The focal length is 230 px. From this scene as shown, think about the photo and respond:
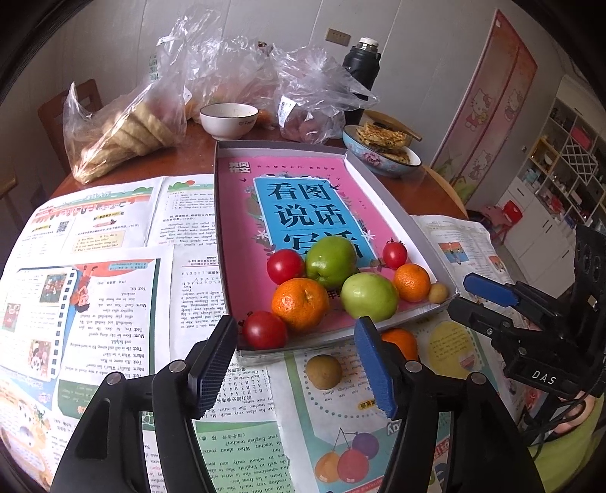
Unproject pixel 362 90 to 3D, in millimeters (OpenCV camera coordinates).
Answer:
(141, -374, 405)

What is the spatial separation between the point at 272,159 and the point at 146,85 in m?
0.241

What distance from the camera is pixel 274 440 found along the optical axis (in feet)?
0.421

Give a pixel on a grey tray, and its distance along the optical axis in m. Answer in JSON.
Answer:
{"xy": [383, 189], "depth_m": 0.312}

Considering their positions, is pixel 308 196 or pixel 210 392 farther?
pixel 308 196

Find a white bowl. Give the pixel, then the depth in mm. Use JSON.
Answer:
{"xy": [228, 121], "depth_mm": 340}

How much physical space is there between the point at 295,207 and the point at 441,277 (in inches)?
7.56

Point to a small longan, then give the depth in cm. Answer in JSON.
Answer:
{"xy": [438, 292], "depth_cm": 20.3}

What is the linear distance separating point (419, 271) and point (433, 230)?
0.190m

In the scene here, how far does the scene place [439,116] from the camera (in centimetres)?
114.4

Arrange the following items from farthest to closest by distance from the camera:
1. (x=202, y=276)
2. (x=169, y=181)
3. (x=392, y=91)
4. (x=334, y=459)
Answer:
(x=392, y=91), (x=169, y=181), (x=202, y=276), (x=334, y=459)

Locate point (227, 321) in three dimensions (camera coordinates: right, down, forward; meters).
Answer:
(-0.034, 0.030, 0.107)

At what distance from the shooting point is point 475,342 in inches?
8.51

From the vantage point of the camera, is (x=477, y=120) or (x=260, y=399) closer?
(x=260, y=399)

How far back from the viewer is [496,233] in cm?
205.2

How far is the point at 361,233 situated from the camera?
27.4cm

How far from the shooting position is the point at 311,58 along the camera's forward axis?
0.355 metres

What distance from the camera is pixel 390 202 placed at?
30.1cm

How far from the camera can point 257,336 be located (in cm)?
14.2

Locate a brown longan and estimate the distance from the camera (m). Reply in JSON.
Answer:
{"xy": [324, 372], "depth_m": 0.151}

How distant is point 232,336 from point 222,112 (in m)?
0.470
